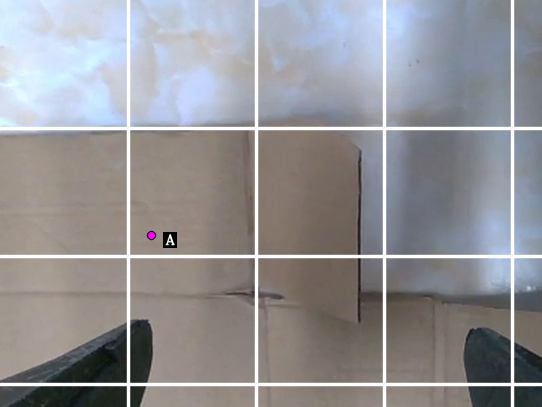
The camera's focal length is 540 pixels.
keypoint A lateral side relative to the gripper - left
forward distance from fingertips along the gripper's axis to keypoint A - 0.055 m
